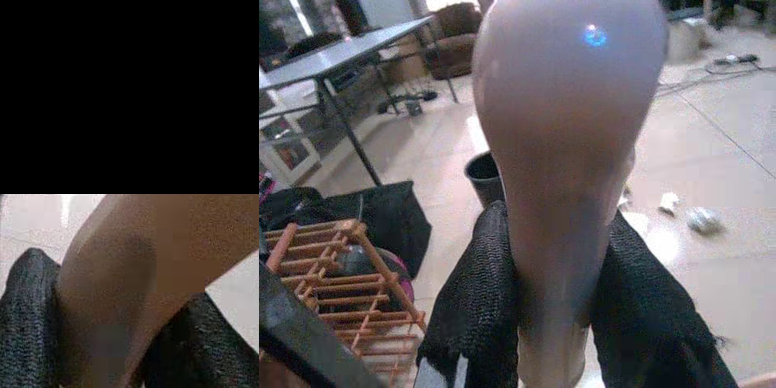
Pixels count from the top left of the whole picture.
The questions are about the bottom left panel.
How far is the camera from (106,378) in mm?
79

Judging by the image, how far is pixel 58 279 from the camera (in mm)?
77

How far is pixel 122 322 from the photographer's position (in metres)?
0.07

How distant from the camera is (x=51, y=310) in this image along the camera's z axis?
7.0cm

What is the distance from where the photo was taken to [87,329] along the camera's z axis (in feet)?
0.24

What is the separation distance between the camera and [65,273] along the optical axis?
7.4 centimetres

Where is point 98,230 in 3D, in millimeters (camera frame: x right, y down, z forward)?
(-5, -10, 67)

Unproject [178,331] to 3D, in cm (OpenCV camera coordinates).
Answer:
(0.8, 0.6, 6.9)

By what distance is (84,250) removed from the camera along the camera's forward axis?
2.74 inches

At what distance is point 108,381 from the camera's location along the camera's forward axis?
79 millimetres

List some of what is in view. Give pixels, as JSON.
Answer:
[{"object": "tan handle", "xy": [211, 195]}]
